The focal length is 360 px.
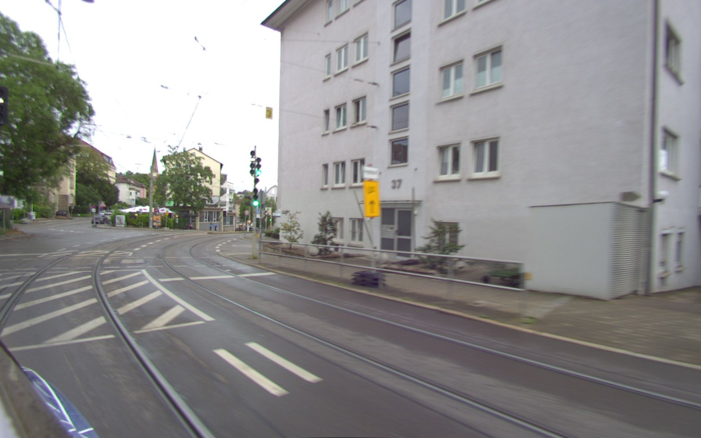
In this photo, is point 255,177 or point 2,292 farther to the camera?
point 255,177

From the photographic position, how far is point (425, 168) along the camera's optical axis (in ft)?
45.5

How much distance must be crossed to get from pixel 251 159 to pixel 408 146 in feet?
23.5

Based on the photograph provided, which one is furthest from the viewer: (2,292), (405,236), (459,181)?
(405,236)

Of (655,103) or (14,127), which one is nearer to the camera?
(655,103)

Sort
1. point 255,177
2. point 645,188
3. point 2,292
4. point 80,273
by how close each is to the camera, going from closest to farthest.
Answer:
point 2,292
point 645,188
point 80,273
point 255,177

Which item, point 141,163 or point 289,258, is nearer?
point 289,258

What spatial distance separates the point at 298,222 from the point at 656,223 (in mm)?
16083

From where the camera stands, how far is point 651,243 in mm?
8756

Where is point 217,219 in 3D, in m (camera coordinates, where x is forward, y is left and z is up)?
(76.26, 26.65, -0.32)

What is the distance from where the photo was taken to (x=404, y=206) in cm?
1465

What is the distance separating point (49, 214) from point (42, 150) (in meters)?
44.9

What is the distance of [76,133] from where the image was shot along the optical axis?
105ft

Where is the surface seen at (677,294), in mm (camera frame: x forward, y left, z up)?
(8908, -8119, -1810)

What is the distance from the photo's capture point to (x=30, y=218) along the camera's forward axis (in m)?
60.7

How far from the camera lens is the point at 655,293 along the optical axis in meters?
8.27

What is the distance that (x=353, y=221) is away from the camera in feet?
57.9

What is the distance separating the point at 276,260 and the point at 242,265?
5.86ft

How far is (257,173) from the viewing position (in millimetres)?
16904

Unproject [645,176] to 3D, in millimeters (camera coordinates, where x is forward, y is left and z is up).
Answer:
(8662, -7150, 961)

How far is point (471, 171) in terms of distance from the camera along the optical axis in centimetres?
1239

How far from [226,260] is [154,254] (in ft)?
16.9

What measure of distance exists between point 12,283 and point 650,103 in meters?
15.9
